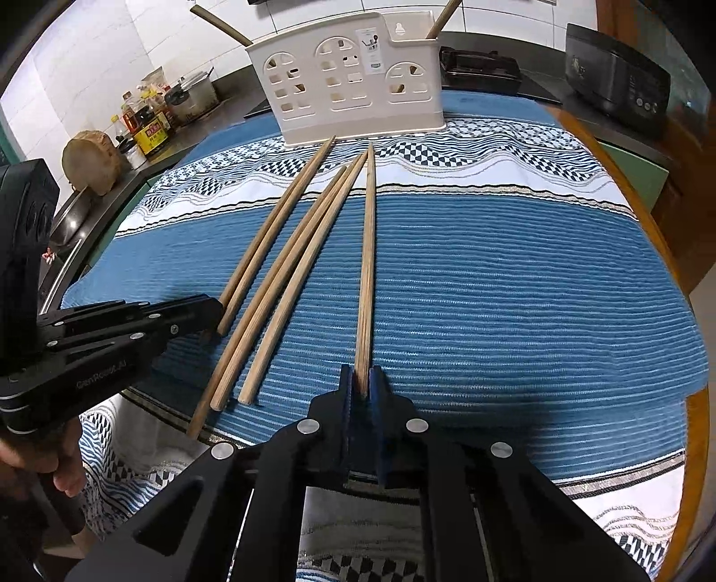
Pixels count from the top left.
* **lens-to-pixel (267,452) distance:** 7 centimeters
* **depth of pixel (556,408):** 10 centimeters
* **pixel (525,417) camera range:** 10 centimeters
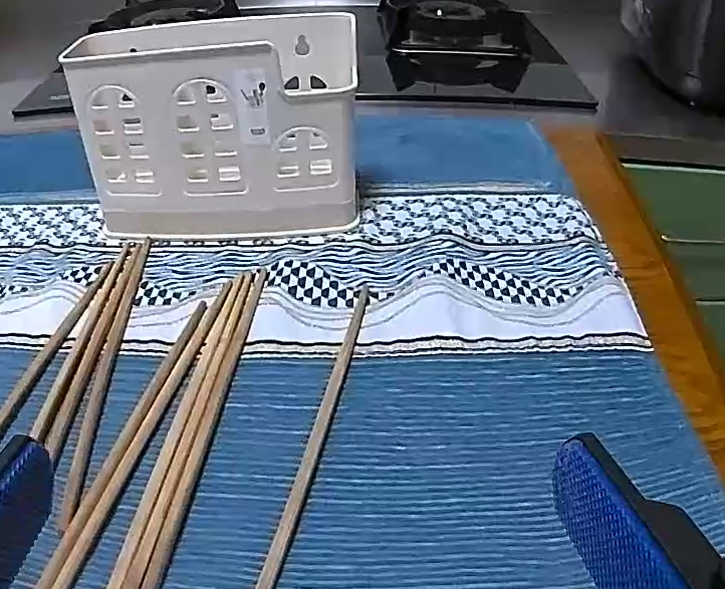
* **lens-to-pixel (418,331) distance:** 36 centimeters
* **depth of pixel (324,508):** 27 centimeters
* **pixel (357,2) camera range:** 102 centimeters
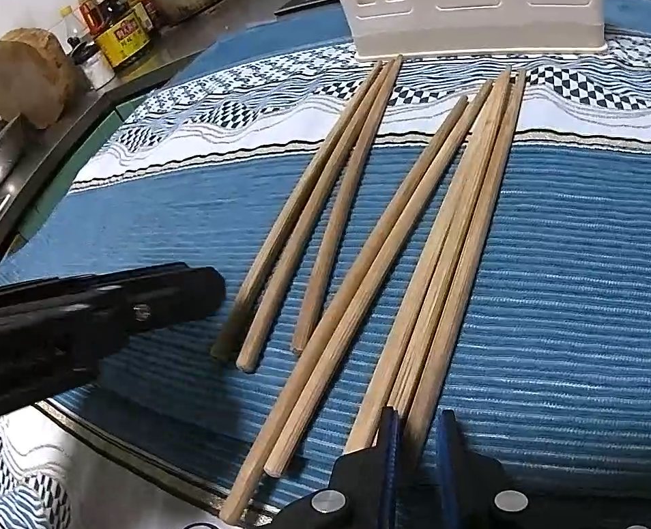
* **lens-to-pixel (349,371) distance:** 15 centimeters
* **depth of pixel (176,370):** 18 centimeters
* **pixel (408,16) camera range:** 26 centimeters
